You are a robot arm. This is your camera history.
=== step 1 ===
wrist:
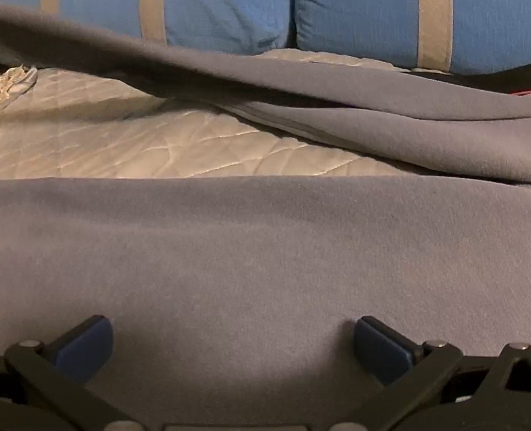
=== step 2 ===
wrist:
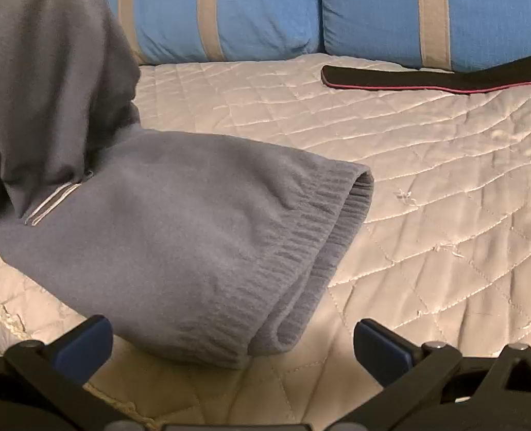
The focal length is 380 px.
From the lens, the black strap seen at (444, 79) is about 44 cm away.
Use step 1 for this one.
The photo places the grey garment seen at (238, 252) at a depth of 18 cm.
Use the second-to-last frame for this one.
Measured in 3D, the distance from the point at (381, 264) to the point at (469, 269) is 5 cm.
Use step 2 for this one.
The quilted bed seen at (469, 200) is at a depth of 27 cm.
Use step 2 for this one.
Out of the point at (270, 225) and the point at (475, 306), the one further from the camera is the point at (270, 225).
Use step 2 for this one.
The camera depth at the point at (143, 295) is 21 cm.
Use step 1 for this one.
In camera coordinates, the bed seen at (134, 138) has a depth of 32 cm.
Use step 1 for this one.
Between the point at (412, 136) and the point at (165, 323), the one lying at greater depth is the point at (412, 136).
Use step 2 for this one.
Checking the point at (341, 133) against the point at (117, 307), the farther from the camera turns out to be the point at (341, 133).
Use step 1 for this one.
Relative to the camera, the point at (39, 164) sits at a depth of 31 cm.
